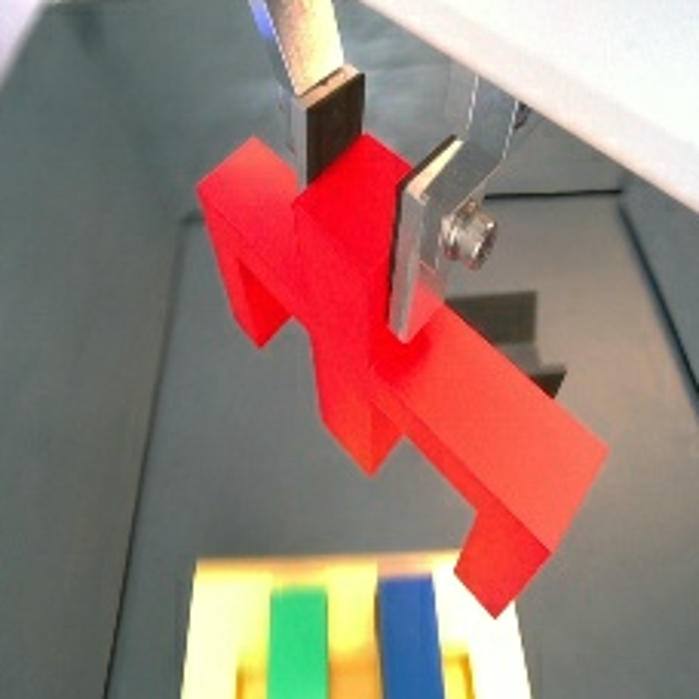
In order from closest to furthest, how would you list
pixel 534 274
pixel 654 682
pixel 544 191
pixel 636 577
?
1. pixel 654 682
2. pixel 636 577
3. pixel 534 274
4. pixel 544 191

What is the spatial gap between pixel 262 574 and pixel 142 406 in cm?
19.7

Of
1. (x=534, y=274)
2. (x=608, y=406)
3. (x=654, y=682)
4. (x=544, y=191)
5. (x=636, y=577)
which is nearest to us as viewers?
(x=654, y=682)

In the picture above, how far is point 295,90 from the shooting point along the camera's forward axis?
0.450 feet

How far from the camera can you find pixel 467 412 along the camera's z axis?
0.155m

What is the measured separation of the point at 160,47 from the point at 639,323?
23.28 inches

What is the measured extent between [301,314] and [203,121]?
0.472m

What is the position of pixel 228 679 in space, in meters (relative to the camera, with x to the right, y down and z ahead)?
(-0.082, 0.167, 0.316)

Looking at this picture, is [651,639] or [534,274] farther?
[534,274]

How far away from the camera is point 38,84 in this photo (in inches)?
19.47

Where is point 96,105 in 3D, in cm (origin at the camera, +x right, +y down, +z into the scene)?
(-29.0, -21.0, 54.3)

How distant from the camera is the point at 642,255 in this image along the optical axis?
55.6 centimetres

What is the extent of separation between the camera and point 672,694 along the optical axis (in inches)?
13.99

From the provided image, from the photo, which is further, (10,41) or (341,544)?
(10,41)

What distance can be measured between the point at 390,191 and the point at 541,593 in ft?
1.104

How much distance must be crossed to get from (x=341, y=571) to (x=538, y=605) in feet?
0.543

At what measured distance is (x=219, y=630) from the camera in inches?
13.01

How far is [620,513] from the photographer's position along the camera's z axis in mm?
419

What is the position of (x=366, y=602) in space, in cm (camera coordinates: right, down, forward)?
(1.2, 13.5, 33.8)

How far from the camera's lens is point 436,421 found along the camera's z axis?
153 mm

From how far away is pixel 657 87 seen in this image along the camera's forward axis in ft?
0.201

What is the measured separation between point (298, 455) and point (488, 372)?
313 millimetres
